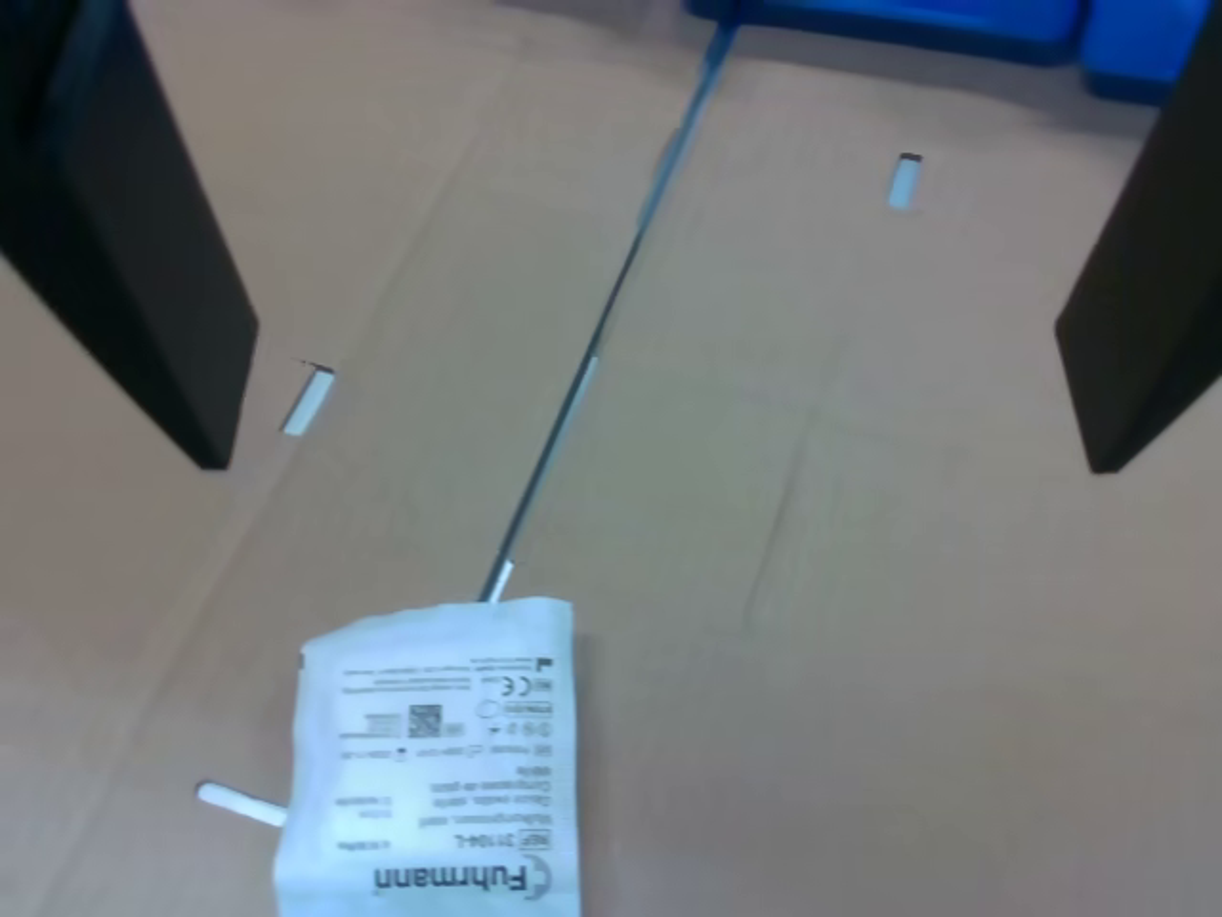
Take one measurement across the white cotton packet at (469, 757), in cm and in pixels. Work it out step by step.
True size ≈ 6.9 cm
Edges: (294, 757), (573, 757)
Apparent size = 573 - 294 = 279 px
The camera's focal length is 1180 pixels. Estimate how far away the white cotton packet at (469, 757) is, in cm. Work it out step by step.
Depth = focal length · true size / apparent size = 1180 · 6.9 / 279 = 29.2 cm
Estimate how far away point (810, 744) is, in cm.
31.6
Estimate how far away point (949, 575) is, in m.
0.341
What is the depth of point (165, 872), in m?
0.305
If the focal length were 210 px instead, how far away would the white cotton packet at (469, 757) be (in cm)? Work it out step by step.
Depth = focal length · true size / apparent size = 210 · 6.9 / 279 = 5.2 cm
